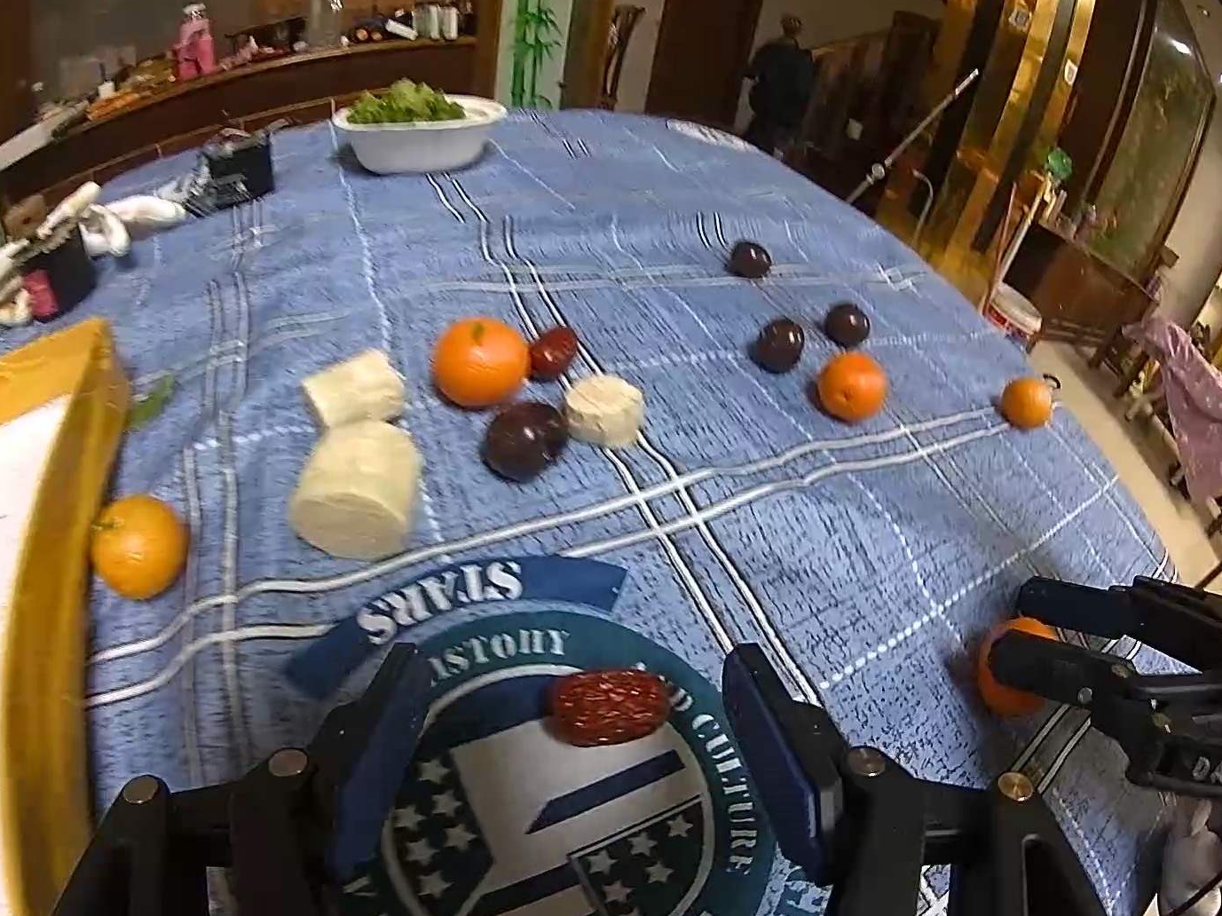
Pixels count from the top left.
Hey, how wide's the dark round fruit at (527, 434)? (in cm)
2.9
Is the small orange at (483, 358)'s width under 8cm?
yes
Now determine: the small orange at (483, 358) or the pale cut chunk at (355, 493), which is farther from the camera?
small orange
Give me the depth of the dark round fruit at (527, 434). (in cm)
17.8
